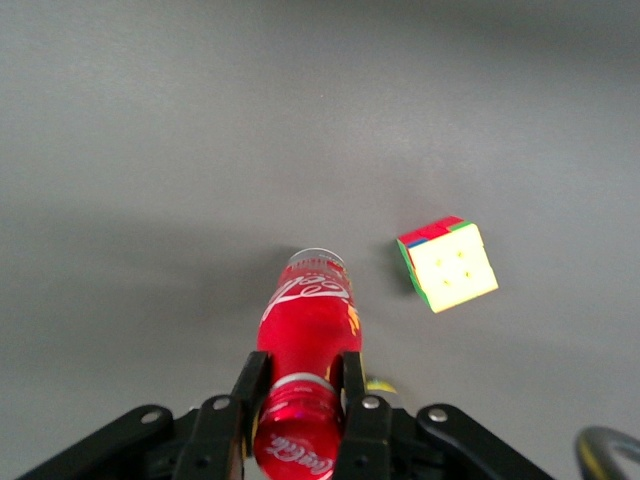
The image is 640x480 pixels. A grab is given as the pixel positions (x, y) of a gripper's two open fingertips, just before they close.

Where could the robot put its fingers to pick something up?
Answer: [[395, 282], [485, 232]]

